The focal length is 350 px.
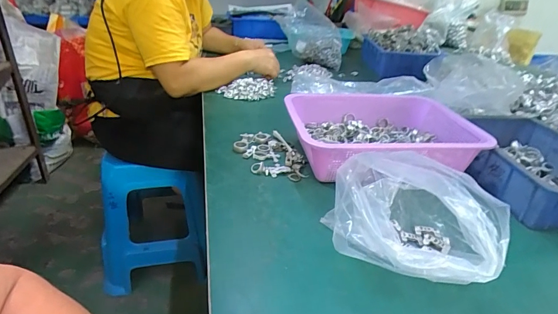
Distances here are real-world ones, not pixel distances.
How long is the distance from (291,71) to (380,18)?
2.367 ft

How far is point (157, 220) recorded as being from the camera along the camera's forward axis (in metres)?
1.49

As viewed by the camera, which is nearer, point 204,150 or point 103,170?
point 204,150

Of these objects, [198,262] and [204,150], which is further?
[198,262]

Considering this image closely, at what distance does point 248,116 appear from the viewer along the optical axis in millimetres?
742

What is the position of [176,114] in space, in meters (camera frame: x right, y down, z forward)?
(-0.272, -0.112, 0.912)

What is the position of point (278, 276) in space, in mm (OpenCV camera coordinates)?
(0, 127, 367)

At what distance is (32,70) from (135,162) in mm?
834

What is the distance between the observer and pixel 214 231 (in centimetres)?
42.7

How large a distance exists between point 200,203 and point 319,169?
0.65 metres

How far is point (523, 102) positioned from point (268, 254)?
76.3 centimetres

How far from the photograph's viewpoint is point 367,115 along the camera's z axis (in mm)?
693

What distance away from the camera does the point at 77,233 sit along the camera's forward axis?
1.45 metres

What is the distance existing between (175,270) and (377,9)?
130.5cm

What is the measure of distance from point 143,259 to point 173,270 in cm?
10.7

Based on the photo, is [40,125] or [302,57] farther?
[40,125]

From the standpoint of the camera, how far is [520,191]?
18.72 inches

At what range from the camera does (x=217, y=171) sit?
544 mm

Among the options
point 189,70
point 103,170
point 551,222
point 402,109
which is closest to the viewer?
point 551,222

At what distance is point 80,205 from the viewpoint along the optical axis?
1.55 metres

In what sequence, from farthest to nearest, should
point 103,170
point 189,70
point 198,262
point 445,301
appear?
point 198,262
point 103,170
point 189,70
point 445,301

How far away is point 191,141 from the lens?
92.7 cm

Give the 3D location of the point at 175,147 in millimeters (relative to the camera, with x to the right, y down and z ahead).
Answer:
(-286, -25, 952)
